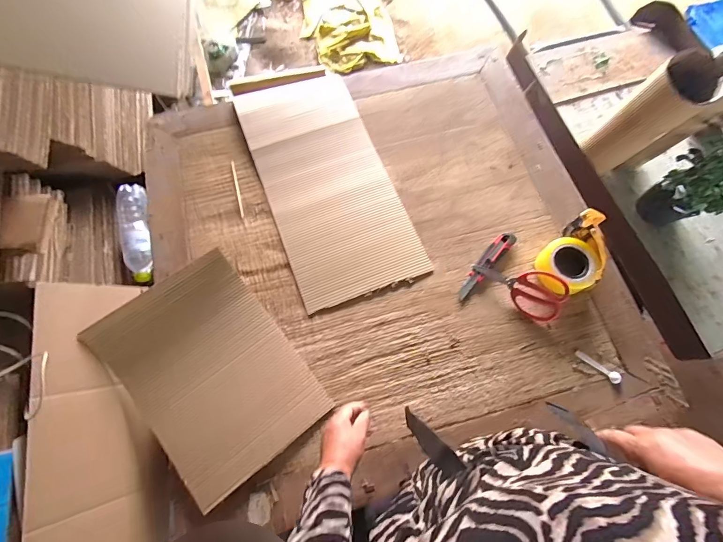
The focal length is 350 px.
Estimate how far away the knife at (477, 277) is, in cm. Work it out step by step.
Opposite edges: (514, 234), (458, 300)
Real size parallel to the image plane ~ 18.9 cm
Apparent size = sqrt((514 - 458)**2 + (300 - 234)**2) = 87 px
Distance = focal length * real size / apparent size = 350 * 18.9 / 87 = 76.0 cm
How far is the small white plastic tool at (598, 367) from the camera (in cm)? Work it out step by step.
Opposite edges: (575, 351), (621, 382)
Real size parallel to the image plane ~ 11.3 cm
Apparent size = sqrt((621 - 575)**2 + (382 - 351)**2) = 55 px
Distance = focal length * real size / apparent size = 350 * 11.3 / 55 = 71.9 cm
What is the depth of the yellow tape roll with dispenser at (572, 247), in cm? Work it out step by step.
Opposite edges: (598, 210), (537, 271)
Real size parallel to the image plane ~ 18.5 cm
Apparent size = sqrt((598 - 537)**2 + (271 - 210)**2) = 86 px
Distance = focal length * real size / apparent size = 350 * 18.5 / 86 = 75.3 cm
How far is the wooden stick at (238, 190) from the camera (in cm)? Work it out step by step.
Opposite edges: (231, 161), (243, 219)
Real size parallel to the image plane ~ 14.2 cm
Apparent size = sqrt((243 - 231)**2 + (219 - 161)**2) = 59 px
Distance = focal length * real size / apparent size = 350 * 14.2 / 59 = 84.2 cm
